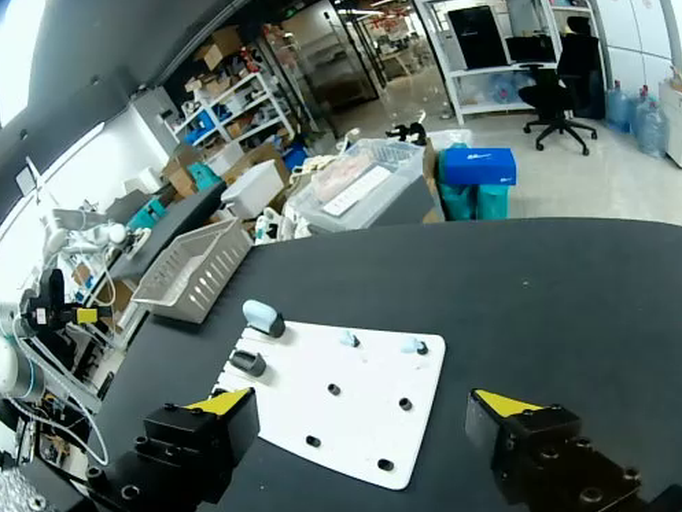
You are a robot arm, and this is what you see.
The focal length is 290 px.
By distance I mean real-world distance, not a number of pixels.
Prompt: Let me check the distance from the spot at (122,321) to the spot at (439,293). A rough figure will do. Reply in plain English.
Response: The real-world distance between the spot at (122,321) and the spot at (439,293) is approximately 3291 millimeters.

Prompt: What's the range from the camera to the spot at (122,321)? A rough figure will do. Reply in plain English.
Response: From the viewpoint of this photo, the spot at (122,321) is 2408 millimeters away.

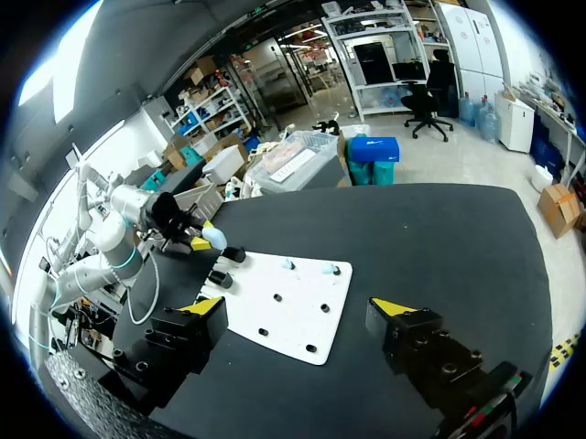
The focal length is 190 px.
Prompt: Let me check the distance from the spot at (239,367) to the spot at (356,87). A rough figure will do. Reply in plain English.
Response: The real-world distance between the spot at (239,367) and the spot at (356,87) is approximately 3179 millimeters.

Prompt: What's the range from the camera to the spot at (239,262)? A rough figure will do. Reply in plain English.
Response: From the viewpoint of this photo, the spot at (239,262) is 383 millimeters away.

